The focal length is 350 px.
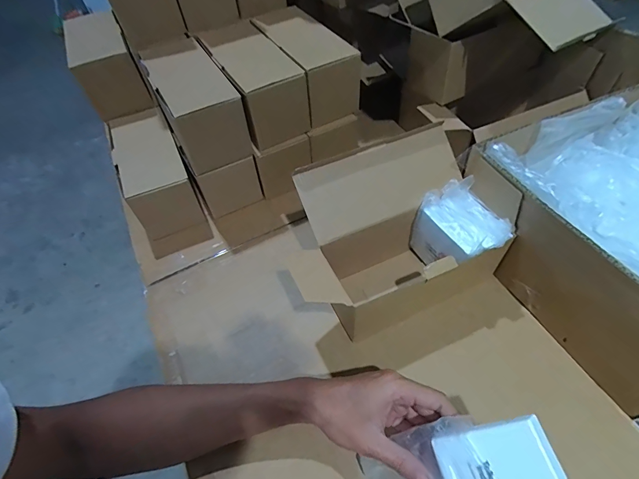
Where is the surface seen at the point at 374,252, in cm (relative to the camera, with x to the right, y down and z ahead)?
(7.5, 1.8, 48.5)

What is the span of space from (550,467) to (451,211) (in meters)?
0.261

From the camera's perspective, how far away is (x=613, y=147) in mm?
445

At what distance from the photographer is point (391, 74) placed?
68.6 centimetres

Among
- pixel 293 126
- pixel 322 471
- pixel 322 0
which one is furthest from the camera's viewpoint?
pixel 322 0

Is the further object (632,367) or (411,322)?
(411,322)

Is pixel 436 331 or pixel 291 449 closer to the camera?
pixel 291 449

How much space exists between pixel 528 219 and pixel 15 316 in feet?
5.530

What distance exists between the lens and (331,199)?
42.9 cm

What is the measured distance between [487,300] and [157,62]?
0.592 m

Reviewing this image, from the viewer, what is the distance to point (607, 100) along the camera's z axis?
0.452 m

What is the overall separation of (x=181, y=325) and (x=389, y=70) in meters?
0.587

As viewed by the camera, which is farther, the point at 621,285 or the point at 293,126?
the point at 293,126

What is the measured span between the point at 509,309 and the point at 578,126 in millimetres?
250

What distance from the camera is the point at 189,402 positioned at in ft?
1.153

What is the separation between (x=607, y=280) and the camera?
0.338 metres

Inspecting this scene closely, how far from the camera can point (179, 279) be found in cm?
51.7

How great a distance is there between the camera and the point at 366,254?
1.577ft

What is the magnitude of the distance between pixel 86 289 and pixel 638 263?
1638 mm

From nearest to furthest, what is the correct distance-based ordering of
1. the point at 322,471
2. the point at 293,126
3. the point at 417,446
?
the point at 417,446 < the point at 322,471 < the point at 293,126

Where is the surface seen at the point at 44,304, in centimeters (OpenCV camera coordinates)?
(-107.7, 25.5, 137.7)

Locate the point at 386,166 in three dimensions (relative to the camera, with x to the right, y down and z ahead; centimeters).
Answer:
(8.6, -9.3, 45.0)

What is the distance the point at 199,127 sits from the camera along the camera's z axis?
455 mm
